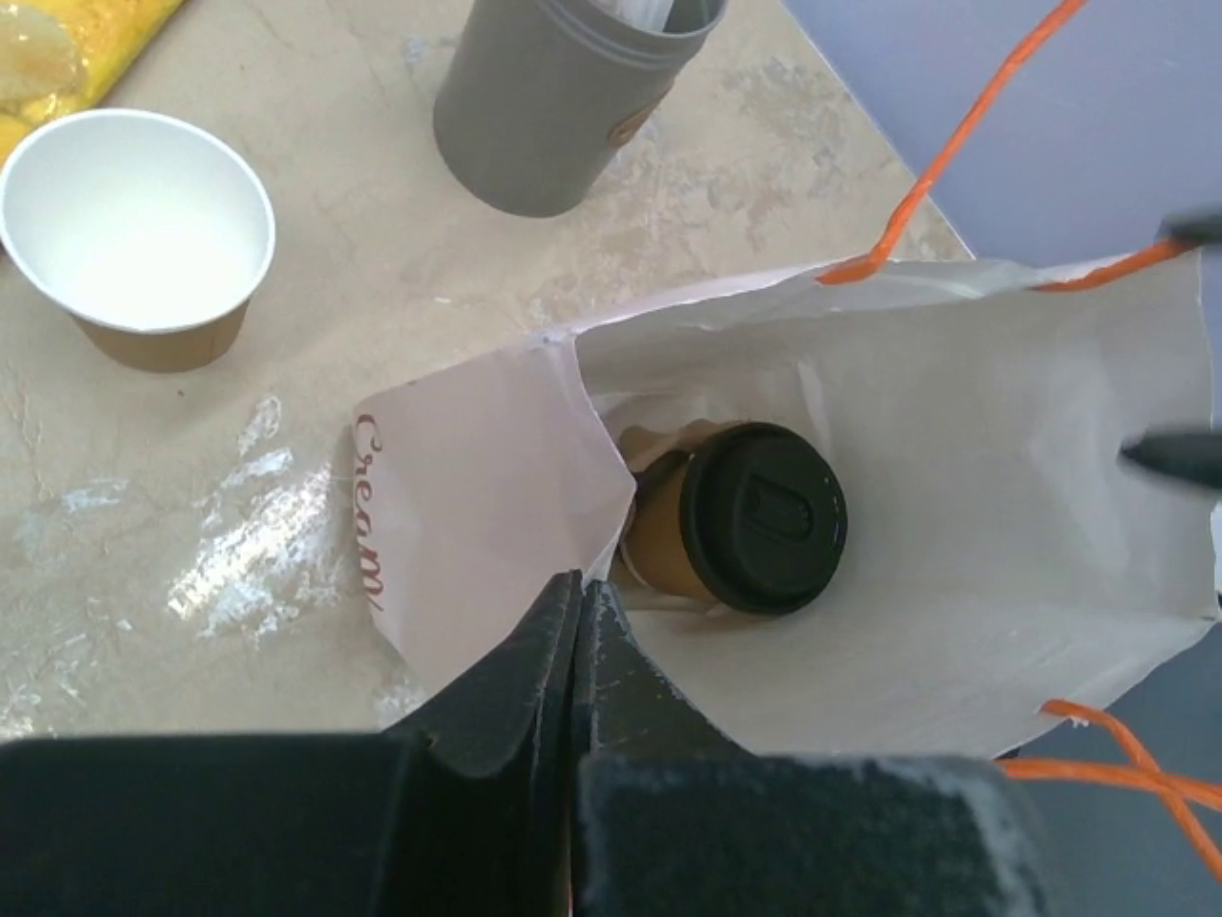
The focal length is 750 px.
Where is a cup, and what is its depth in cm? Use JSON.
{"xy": [138, 220], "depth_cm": 32.0}
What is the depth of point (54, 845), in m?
0.03
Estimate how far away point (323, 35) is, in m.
0.42
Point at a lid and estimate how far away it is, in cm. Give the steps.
Pixel: (760, 505)
Edge pixels: (750, 610), (776, 426)
Size in pixels = √((776 − 750)² + (610 − 426)²) = 186 px
Actual size ≈ 7.8 cm
Distance = focal length × actual size / size in pixels = 750 × 7.8 / 186 = 31.5 cm
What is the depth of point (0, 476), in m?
0.31
